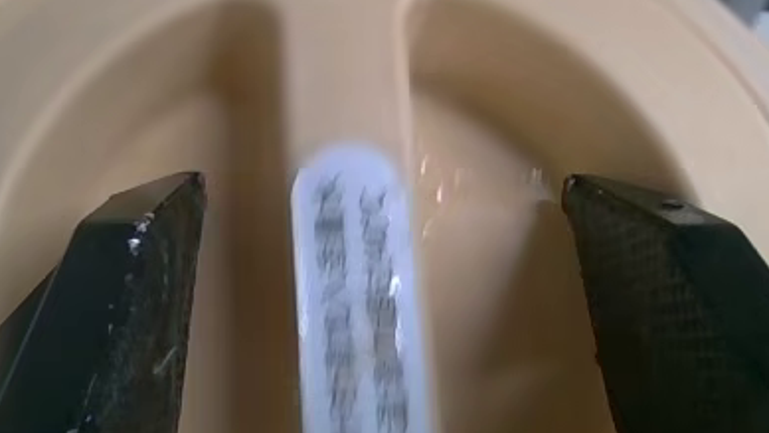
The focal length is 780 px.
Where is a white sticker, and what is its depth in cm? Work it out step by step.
Pixel: (364, 392)
Edge pixels: (299, 348), (419, 337)
Size in pixels = √((419 - 299)² + (348 - 337)²) = 121 px
Real size ≈ 1.2 cm
Depth = focal length × real size / size in pixels = 780 × 1.2 / 121 = 7.7 cm
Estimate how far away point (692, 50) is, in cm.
10.8
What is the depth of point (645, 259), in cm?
8.6
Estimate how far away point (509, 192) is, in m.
0.112
